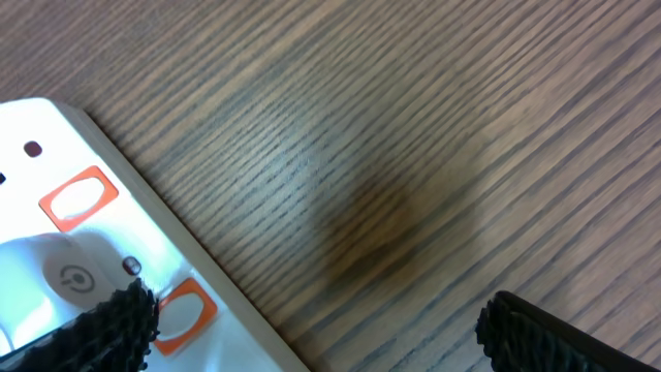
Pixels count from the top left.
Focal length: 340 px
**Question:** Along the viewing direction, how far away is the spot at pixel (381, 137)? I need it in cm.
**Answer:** 13.7 centimetres or so.

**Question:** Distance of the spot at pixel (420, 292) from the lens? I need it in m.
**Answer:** Around 0.133 metres.

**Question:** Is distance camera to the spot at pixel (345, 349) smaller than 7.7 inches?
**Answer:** Yes

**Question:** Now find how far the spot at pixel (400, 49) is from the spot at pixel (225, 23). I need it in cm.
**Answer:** Best guess: 7.5 centimetres.

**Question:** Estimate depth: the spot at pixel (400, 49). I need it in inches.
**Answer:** Approximately 5.5 inches.

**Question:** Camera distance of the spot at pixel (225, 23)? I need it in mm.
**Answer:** It's about 143 millimetres away.

